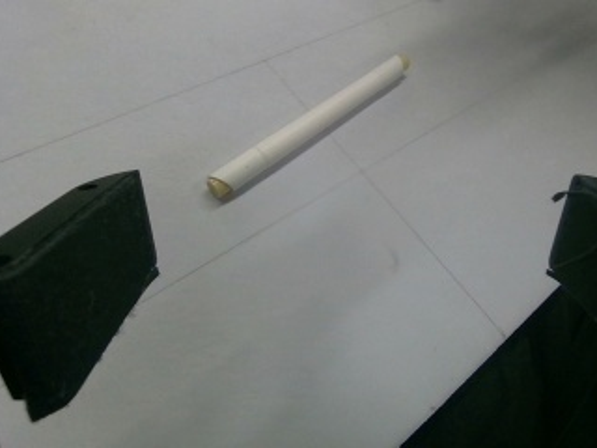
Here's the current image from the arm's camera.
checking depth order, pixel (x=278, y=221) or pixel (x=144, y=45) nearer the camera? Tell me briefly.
Between pixel (x=278, y=221) and pixel (x=144, y=45), the lens is nearest to pixel (x=278, y=221).
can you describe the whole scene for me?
a white cylindrical stick with yellowish ends lies diagonally on a pale surface marked with thin lines. dark gripper fingers show at the left and right edges, and there's a dark area in the bottom right corner. the lighting is fairly dim.
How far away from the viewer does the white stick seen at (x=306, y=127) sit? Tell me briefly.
From the lens, the white stick seen at (x=306, y=127) is about 8in away.
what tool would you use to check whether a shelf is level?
a spirit level
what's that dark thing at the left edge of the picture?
it looks like one of the gripper's fingers.
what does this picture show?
a white stick with yellowish ends resting on a pale, lined surface, seen between two dark gripper fingers.
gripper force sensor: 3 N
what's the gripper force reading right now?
3 N
